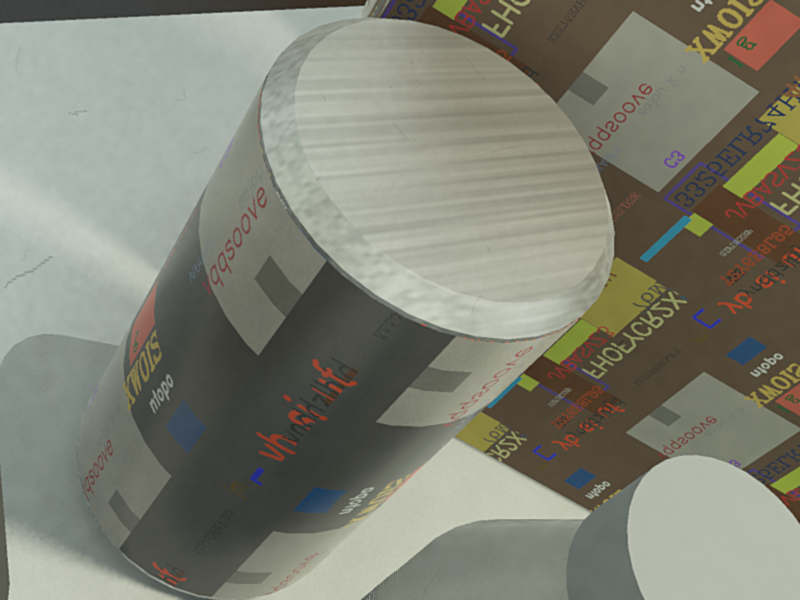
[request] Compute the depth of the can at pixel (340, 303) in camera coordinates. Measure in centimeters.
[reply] 18.1 cm.
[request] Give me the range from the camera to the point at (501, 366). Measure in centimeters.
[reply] 19.3 cm.
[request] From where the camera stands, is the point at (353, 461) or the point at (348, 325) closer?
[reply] The point at (348, 325).
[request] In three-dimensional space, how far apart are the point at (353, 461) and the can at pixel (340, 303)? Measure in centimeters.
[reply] 4.2 cm.
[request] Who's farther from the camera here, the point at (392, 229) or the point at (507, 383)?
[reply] The point at (507, 383).
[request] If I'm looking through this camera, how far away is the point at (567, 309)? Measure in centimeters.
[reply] 19.1 cm.
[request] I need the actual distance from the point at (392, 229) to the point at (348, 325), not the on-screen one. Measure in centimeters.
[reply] 1.6 cm.
